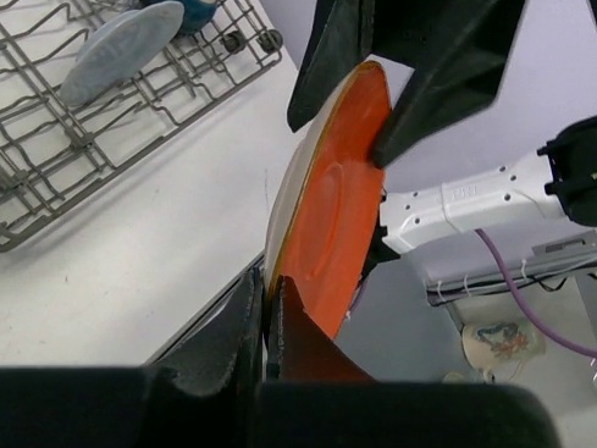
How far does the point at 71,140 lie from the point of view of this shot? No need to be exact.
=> Roughly 469 millimeters.
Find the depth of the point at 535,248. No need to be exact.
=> Close to 827 millimeters.
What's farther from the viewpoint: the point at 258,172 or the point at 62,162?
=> The point at 258,172 is more distant.
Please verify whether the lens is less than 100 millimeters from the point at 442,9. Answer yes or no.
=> no
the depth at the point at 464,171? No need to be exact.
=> Maybe 837 millimeters.
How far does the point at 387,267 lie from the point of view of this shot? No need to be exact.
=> That's 849 millimeters.
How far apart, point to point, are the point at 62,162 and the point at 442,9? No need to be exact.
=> It's about 376 millimeters.
